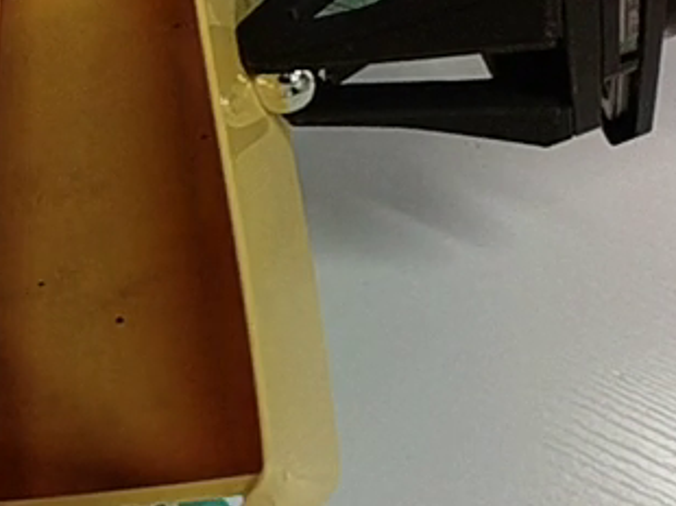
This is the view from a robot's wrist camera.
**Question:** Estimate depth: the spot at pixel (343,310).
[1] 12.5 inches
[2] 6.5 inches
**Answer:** [1]

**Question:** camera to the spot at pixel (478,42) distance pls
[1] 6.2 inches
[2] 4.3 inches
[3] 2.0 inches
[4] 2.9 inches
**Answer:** [1]

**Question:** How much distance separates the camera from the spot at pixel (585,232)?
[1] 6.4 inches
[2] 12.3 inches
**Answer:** [2]

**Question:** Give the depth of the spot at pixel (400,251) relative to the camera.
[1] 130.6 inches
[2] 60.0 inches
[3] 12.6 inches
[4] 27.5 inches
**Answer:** [3]

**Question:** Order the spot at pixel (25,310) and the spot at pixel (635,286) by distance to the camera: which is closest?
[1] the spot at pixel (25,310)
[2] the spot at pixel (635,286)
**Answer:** [1]

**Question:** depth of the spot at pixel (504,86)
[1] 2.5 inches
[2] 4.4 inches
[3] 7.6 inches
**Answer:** [3]

